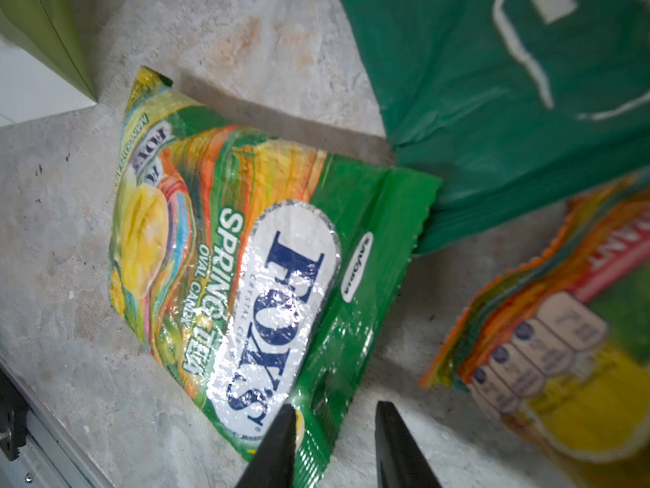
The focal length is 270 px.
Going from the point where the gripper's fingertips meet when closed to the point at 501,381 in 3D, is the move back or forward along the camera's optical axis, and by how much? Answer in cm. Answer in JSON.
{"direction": "back", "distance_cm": 2.4}

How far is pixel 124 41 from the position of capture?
0.182 m

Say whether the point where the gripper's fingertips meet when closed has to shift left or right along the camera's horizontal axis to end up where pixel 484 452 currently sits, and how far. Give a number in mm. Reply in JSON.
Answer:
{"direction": "right", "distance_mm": 58}

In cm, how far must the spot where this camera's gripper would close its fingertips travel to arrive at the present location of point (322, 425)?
0.7

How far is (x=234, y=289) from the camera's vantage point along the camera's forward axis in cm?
10.5

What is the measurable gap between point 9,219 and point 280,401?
35.2cm

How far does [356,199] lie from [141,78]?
0.441ft

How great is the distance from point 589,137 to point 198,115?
13.4 centimetres

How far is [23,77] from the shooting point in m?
0.178

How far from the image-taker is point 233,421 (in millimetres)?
113

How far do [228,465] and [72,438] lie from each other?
20.6 centimetres

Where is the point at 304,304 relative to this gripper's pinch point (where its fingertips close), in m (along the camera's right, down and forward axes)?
(-0.010, -0.037, 0.003)

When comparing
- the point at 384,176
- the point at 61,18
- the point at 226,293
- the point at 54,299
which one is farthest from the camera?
the point at 54,299

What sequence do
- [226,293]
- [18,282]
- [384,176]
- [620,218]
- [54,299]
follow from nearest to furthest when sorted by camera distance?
[620,218]
[384,176]
[226,293]
[54,299]
[18,282]

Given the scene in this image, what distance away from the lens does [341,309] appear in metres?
0.089

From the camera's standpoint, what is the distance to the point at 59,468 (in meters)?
0.267

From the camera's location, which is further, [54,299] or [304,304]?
[54,299]

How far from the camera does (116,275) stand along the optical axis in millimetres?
146

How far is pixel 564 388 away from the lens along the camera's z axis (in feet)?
0.189

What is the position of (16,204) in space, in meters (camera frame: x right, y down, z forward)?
(-0.290, -0.035, 0.273)

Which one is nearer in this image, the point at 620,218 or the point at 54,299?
the point at 620,218

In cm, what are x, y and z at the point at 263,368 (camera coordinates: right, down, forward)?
(-2.3, 4.4, 10.2)

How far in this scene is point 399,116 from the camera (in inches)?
3.83

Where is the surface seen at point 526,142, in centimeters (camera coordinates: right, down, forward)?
(4.8, -2.3, 6.5)

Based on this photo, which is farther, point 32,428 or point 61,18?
point 32,428

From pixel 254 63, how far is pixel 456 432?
0.176m

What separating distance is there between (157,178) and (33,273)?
0.255m
